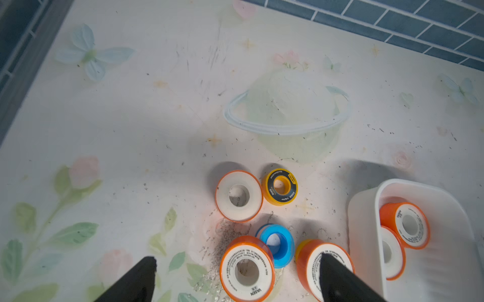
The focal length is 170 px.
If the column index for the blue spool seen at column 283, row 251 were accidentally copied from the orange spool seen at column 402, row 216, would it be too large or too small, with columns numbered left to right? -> too large
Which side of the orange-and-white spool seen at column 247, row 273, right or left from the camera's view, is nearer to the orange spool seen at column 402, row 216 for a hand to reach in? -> right
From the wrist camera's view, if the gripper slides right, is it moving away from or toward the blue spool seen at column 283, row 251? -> toward
